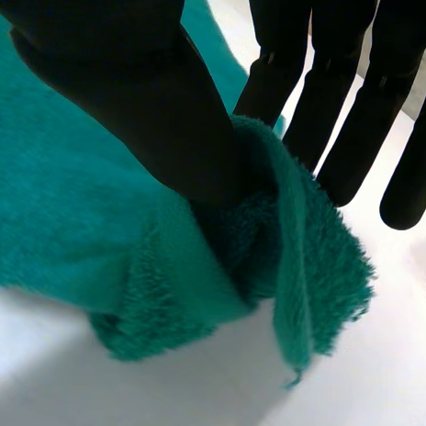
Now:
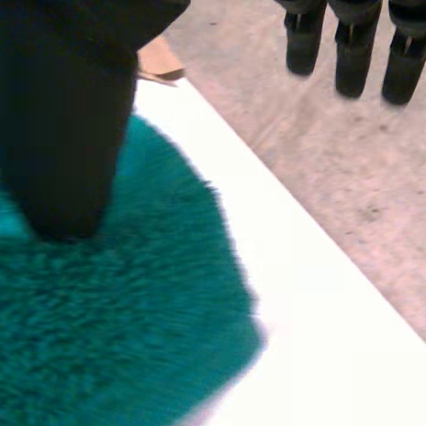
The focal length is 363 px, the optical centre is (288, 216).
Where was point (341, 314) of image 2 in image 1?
[393, 143]
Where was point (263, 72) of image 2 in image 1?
out of view
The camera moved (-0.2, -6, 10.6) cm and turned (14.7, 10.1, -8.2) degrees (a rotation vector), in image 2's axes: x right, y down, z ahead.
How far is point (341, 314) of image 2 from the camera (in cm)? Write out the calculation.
Match in image 1: (393, 143)
Lens distortion: small
With the camera's turn undone = (393, 143) rotated by (-14.7, -10.1, 8.2) degrees = (328, 248)
Shift in y = 248 - 314 = -66 px
Pixels from centre = 248 - 216 = 32 px
Depth = (focal length × move down - pixels from centre × move ahead) / shift = (363 × (-6) - 32 × 10.6) / (-66) = (-2178 - 339.2) / (-66) = -2517.2 / (-66) = 38.1 cm
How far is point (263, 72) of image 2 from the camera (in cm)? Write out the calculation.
Match in image 1: out of view, so can't triangulate
Estimated depth ≈ 58.0 cm
